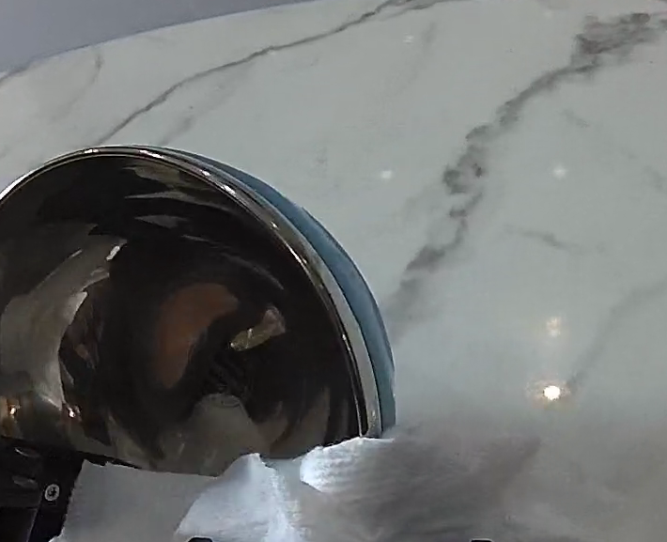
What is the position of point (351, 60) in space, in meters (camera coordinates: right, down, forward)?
(0.010, -0.123, 0.399)

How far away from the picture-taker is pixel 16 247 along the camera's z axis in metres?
0.17

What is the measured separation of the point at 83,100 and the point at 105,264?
1.088ft

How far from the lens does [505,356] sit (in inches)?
9.15

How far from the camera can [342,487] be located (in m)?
0.12

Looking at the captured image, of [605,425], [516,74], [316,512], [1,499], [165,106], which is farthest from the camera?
[165,106]

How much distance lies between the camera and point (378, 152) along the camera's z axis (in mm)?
329

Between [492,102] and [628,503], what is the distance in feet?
0.71

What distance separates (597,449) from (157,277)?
0.14 m

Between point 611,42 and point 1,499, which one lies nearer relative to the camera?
point 1,499

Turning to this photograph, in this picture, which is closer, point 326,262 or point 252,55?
point 326,262

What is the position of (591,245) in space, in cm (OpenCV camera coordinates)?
(9.9, -1.2, 25.9)

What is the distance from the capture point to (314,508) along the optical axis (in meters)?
0.12

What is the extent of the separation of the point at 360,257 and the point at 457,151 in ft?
0.25

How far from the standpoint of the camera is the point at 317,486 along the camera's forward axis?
4.74 inches

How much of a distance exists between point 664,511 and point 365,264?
148 millimetres

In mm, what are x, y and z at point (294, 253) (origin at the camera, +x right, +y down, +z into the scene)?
(-7, -3, 134)

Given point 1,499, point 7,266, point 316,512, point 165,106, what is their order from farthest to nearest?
point 165,106 → point 7,266 → point 1,499 → point 316,512

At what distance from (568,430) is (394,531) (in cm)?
10.8

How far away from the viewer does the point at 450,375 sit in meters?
0.23

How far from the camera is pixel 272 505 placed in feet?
0.41

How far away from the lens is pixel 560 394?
0.711ft

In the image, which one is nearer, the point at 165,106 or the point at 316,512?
the point at 316,512
